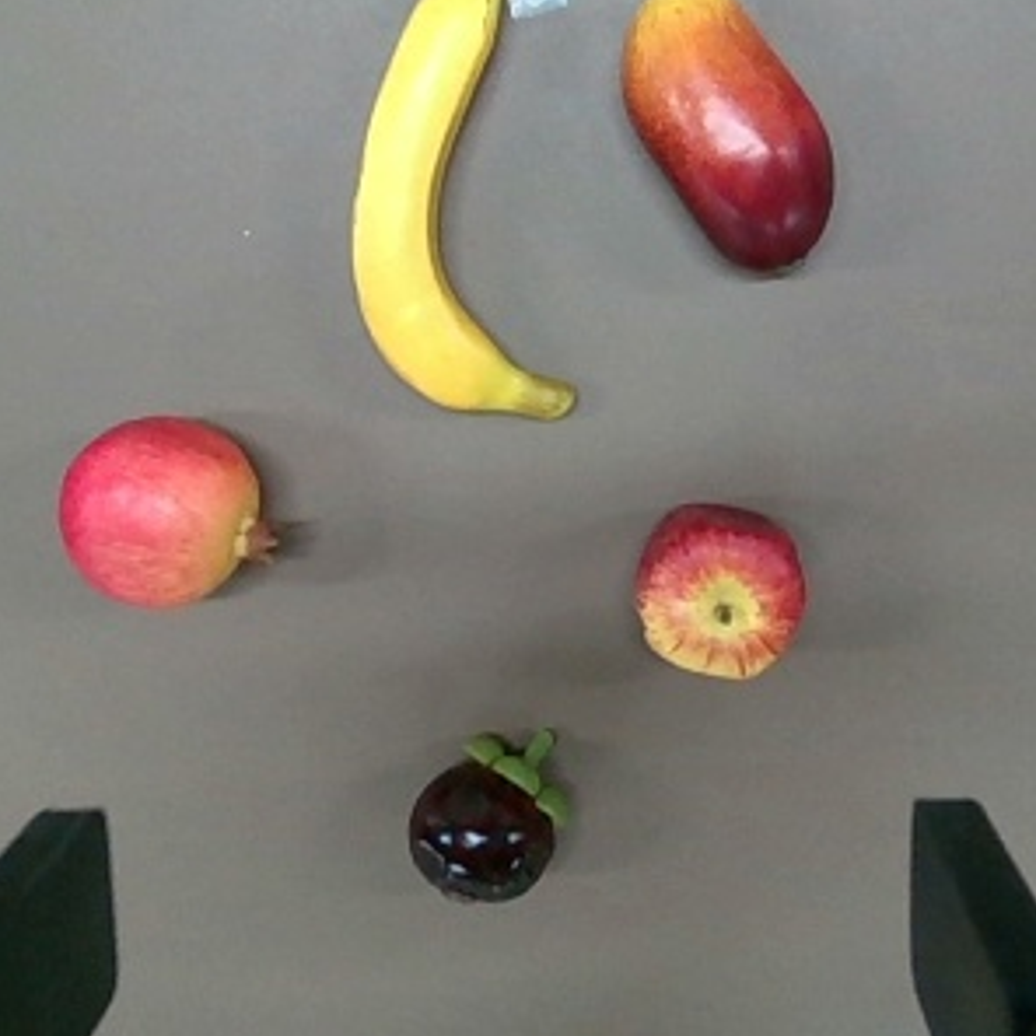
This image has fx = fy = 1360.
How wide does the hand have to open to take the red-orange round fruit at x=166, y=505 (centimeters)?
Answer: 7.9 centimeters
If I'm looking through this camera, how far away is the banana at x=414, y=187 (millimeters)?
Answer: 542 millimeters
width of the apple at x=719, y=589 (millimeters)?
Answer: 67 millimeters
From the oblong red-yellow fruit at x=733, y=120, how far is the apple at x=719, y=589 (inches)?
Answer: 7.1 inches
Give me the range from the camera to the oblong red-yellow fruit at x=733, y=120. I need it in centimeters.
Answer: 51.4 centimeters
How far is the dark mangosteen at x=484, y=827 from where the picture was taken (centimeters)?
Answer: 55.2 centimeters
